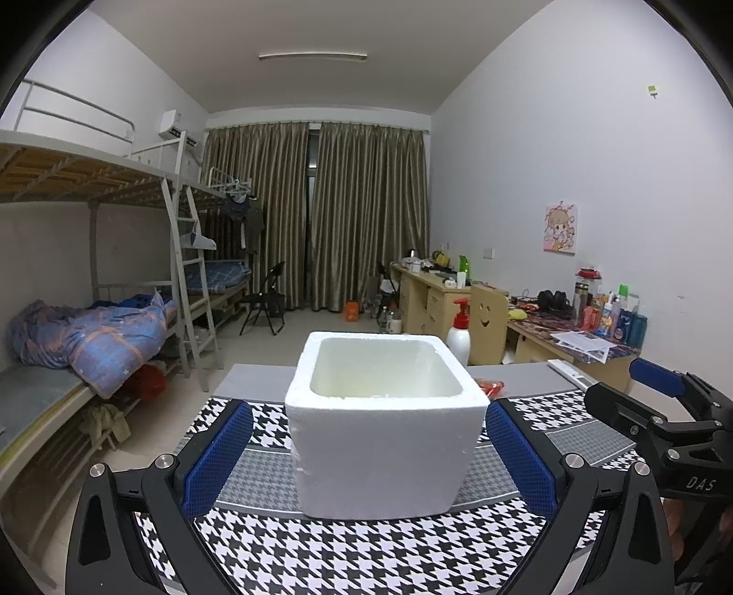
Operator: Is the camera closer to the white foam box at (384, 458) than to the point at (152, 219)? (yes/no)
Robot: Yes.
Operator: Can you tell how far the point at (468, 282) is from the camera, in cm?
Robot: Approx. 233.0 cm.
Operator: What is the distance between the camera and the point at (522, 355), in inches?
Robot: Approx. 42.8 in.
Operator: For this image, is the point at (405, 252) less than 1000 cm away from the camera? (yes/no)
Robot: Yes.
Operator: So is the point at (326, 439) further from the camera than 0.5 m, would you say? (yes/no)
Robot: No.
